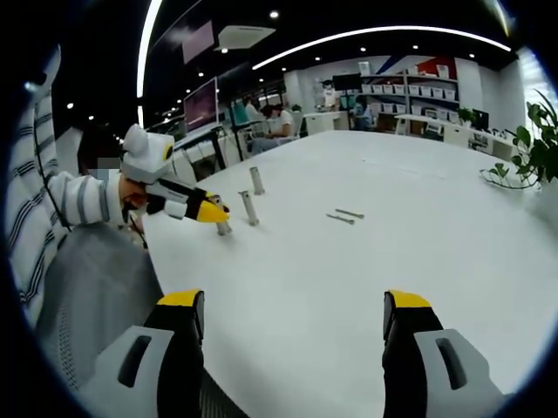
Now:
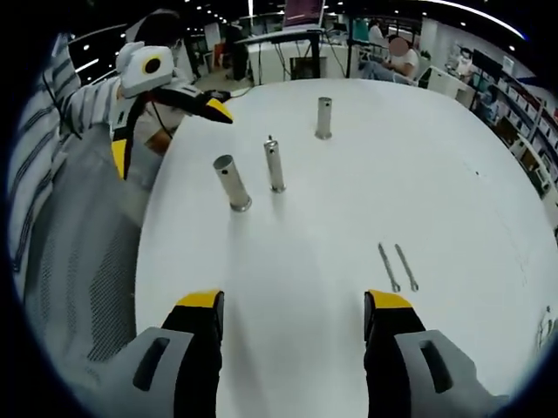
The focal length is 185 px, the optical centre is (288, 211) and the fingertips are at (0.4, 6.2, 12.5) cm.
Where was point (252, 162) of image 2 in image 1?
[234, 211]
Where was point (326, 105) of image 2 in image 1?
[256, 171]
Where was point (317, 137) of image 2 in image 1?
[257, 194]
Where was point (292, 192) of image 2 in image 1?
[263, 223]
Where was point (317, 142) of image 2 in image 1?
[258, 197]
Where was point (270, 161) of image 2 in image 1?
[246, 204]
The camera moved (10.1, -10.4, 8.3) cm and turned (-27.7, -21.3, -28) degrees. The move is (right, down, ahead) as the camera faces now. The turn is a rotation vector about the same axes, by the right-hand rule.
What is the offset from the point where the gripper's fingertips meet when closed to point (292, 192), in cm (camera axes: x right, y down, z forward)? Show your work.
Same point in image 1: (263, 223)
Lens distortion: small
Without the rotation = (263, 223) rotated by (27.7, 21.3, 28) degrees = (353, 134)
Disparity in x = 353 − 292 = 61 px
Pixels from centre = 353 − 288 = 65 px
Depth = (focal length × move right − pixels from centre × move ahead) / disparity = (185 × 10.1 − 65 × 8.3) / 61 = (1868.5 − 539.5) / 61 = 1329 / 61 = 21.8 cm
Right of the camera ≈ 0.5 cm
Down from the camera ≈ -2.4 cm
Offset = (right, down, depth) − fingertips = (0.5, -2.4, 21.8) − (0.4, 6.2, 12.5) = (0.1, -8.6, 9.3) cm
Between the fingers? no
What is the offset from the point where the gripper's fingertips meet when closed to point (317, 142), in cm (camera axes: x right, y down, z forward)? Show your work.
Same point in image 1: (258, 197)
Lens distortion: small
Without the rotation = (258, 197) rotated by (27.7, 21.3, 28) degrees = (365, 100)
Disparity in x = 365 − 317 = 48 px
Pixels from centre = 365 − 288 = 77 px
Depth = (focal length × move right − pixels from centre × move ahead) / disparity = (185 × 10.1 − 77 × 8.3) / 48 = (1868.5 − 639.1) / 48 = 1229.4 / 48 = 25.6 cm
Right of the camera ≈ 4.4 cm
Down from the camera ≈ -10.2 cm
Offset = (right, down, depth) − fingertips = (4.4, -10.2, 25.6) − (0.4, 6.2, 12.5) = (4.0, -16.4, 13.1) cm
Between the fingers? no
